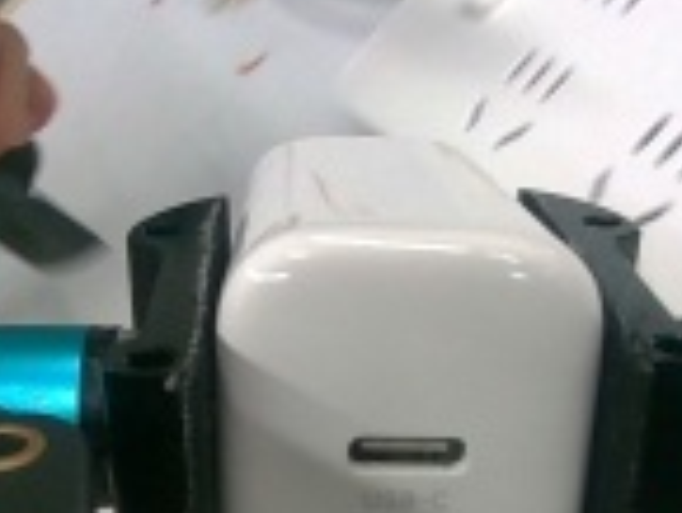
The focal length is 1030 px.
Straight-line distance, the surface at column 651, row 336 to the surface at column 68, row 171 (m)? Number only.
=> 0.352
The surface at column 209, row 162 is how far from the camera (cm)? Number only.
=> 34.9
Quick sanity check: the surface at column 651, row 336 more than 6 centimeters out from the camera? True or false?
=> true
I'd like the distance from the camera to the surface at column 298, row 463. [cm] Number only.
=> 9.2
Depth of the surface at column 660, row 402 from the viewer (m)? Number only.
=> 0.084
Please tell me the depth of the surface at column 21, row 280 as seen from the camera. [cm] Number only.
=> 38.9
